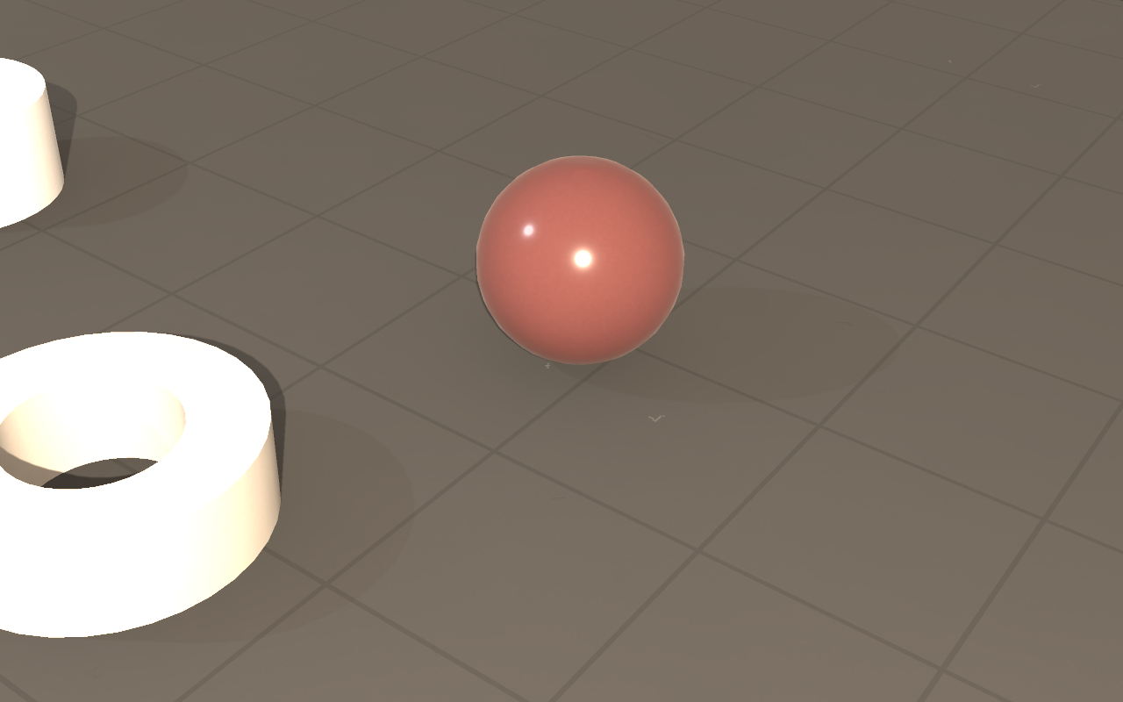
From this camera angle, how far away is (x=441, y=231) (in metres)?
0.340

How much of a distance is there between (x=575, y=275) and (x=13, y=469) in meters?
0.108

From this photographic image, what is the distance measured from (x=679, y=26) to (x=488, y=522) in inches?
9.80

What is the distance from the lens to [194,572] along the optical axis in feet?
0.756

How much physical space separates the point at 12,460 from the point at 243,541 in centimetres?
4.6

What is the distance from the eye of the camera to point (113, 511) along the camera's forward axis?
8.83 inches

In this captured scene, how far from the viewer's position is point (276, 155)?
1.218 feet

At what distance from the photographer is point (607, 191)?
27.1cm

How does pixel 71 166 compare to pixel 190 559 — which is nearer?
pixel 190 559

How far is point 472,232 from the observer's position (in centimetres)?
34.0

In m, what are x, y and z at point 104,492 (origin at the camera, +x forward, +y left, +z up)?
(0.228, 0.074, -0.023)

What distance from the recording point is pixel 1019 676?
225mm

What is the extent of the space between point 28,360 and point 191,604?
0.197 ft

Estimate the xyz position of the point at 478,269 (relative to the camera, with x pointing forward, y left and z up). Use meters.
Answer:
(0.283, 0.017, 0.016)

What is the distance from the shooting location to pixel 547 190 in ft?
0.891

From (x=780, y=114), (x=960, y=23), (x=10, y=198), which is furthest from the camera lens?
(x=960, y=23)

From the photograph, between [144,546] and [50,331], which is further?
[50,331]

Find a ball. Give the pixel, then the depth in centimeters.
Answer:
[580, 260], 26.6 centimeters
